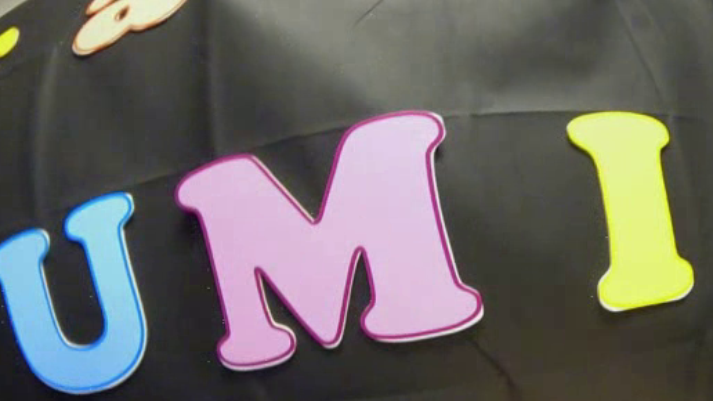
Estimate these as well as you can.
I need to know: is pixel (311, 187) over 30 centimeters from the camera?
Yes
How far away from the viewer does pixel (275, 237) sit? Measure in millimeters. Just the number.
565
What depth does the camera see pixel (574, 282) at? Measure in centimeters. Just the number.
50
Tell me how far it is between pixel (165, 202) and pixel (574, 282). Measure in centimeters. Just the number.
57
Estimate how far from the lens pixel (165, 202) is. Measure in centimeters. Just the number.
60
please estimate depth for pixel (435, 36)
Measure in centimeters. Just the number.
58
